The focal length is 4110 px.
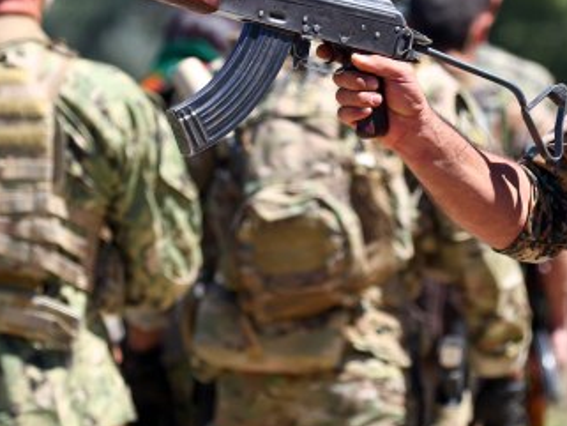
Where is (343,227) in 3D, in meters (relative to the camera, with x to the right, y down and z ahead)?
(0.17, 0.04, 11.94)

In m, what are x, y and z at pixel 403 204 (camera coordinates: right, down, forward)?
(0.36, -0.03, 12.28)

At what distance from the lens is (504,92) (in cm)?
1431

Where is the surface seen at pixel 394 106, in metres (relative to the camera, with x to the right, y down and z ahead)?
(0.21, -0.20, 7.79)

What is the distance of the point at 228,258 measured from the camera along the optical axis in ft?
40.6

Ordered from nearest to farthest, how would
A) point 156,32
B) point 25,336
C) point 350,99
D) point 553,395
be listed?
point 350,99
point 25,336
point 553,395
point 156,32

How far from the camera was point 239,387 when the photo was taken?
494 inches

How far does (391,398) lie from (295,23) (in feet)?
15.2

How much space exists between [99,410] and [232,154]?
5.62 ft

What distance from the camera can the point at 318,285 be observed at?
12.1 m

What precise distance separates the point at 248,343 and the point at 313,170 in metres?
0.57

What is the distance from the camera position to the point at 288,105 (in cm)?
1225

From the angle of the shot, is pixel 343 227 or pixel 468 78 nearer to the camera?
pixel 343 227

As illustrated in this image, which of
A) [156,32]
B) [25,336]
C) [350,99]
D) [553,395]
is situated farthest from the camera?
[156,32]

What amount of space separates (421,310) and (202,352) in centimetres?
97

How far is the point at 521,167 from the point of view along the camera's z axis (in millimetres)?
8215

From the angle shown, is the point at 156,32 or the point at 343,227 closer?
the point at 343,227

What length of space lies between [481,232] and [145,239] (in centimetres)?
334

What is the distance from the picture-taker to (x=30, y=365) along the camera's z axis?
35.5 feet

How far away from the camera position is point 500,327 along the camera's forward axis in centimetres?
1282

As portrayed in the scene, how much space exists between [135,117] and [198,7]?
3.39 m

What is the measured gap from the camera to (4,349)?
1081 cm

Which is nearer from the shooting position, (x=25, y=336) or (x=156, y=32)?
(x=25, y=336)
